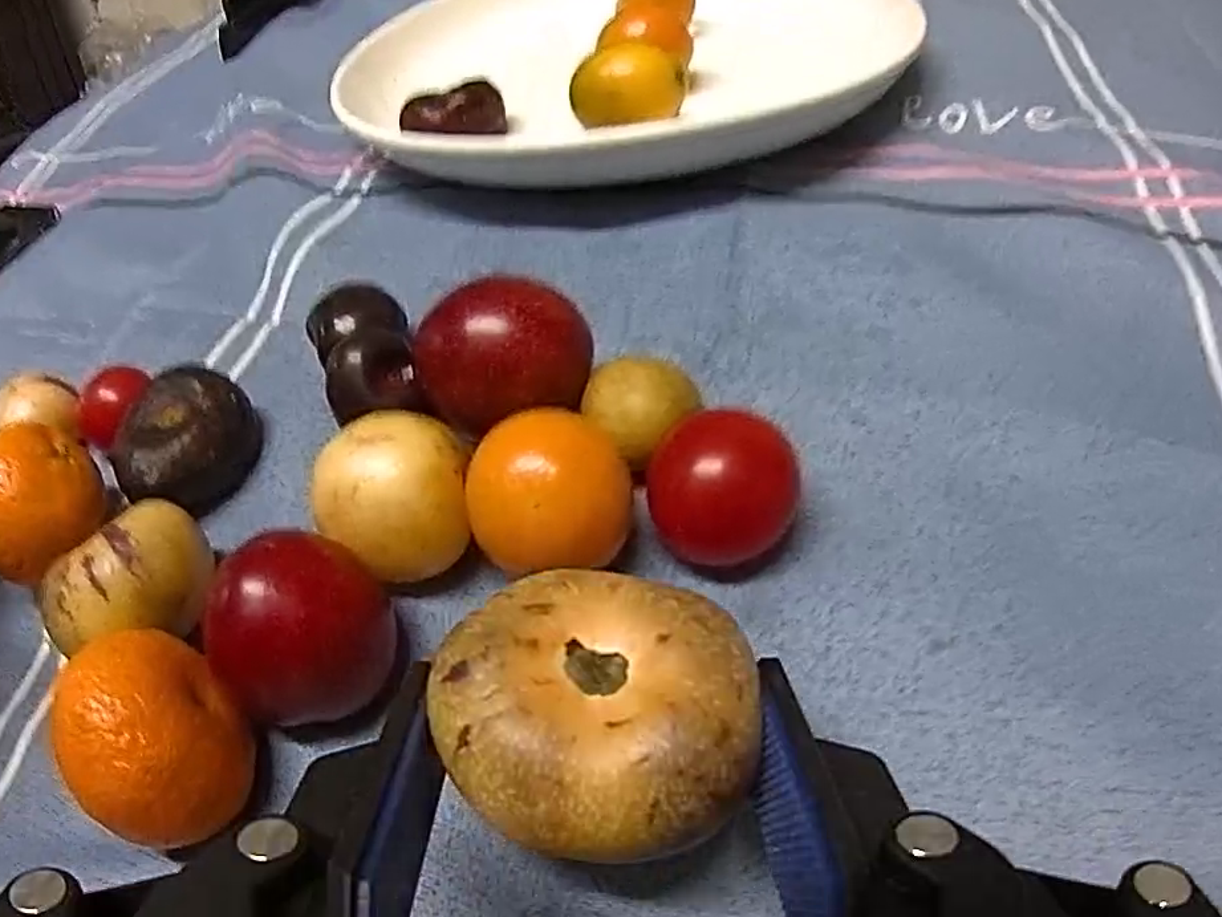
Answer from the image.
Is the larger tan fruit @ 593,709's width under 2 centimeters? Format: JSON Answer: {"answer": false}
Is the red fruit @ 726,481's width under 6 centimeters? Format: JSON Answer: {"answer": true}
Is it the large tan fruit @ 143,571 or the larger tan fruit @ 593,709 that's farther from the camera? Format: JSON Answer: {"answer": "large tan fruit"}
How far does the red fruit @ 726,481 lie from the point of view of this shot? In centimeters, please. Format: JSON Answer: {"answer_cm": 15.4}
